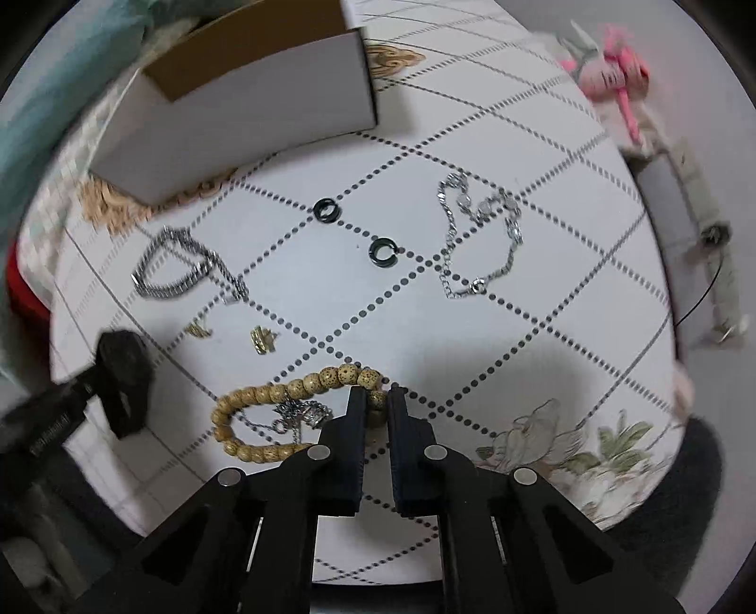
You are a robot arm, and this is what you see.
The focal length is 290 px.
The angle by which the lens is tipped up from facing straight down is 11°.
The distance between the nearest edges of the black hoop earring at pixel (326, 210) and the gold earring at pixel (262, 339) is 6cm.
